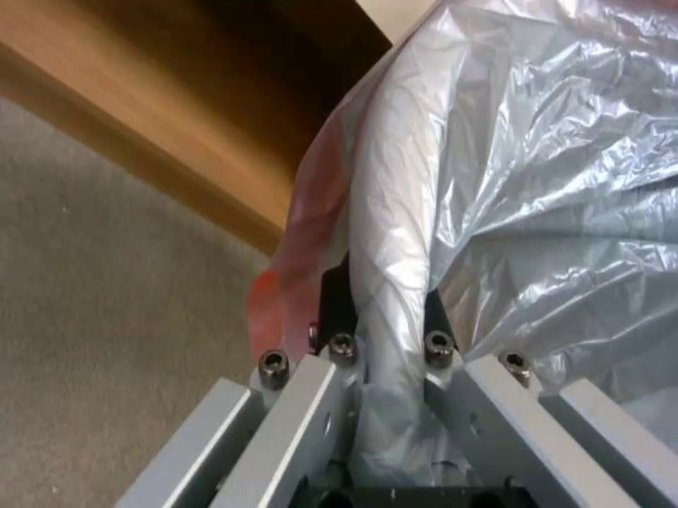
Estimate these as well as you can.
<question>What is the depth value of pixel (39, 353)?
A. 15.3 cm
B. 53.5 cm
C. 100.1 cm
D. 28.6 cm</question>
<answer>D. 28.6 cm</answer>
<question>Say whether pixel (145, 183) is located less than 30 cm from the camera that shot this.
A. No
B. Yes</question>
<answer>A. No</answer>
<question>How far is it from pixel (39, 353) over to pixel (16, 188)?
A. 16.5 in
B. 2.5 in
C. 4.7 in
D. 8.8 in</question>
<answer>C. 4.7 in</answer>
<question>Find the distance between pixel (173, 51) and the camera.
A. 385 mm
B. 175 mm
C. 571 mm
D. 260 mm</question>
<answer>A. 385 mm</answer>
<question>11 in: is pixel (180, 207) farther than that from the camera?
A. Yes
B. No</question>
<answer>A. Yes</answer>
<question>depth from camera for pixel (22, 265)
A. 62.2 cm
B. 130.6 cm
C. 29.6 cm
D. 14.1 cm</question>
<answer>C. 29.6 cm</answer>
